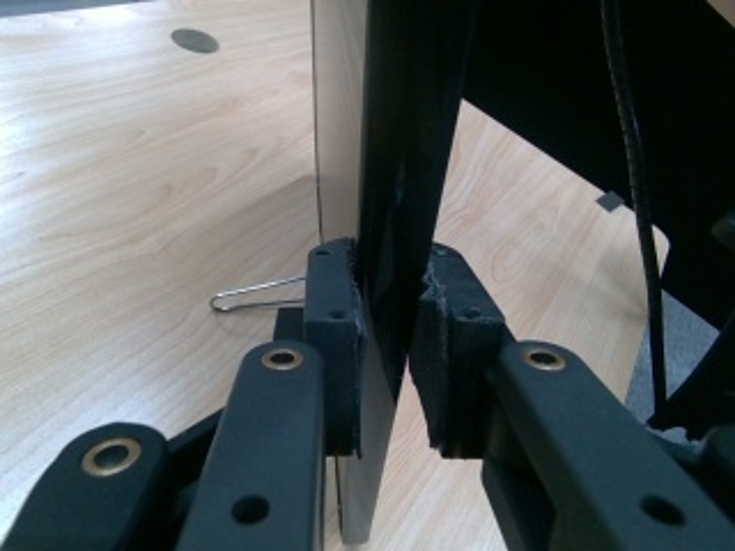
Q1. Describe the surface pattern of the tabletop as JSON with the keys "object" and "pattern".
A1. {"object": "tabletop", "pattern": "wood grain"}

Q2. What distance separates point <453, 210> from the thin panel at <393, 148>? In cm, please. Just the number.
A2. 40.3

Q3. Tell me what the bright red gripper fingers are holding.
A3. The gripper fingers are black or dark grey rather than bright red, and they are holding a thin, flat object that is standing upright.

Q4. Need to know the nearer one: point <409, 432> or point <504, 177>.
A4. point <409, 432>

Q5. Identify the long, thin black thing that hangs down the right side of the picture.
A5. It is a black cable.

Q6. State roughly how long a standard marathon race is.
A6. A standard marathon is about 42.2 kilometres, or 26.2 miles, long.

Q7. By what amount is point <453, 210> deeper than the thin panel at <393, 148>? In cm, please. Just the number.
A7. 39.4

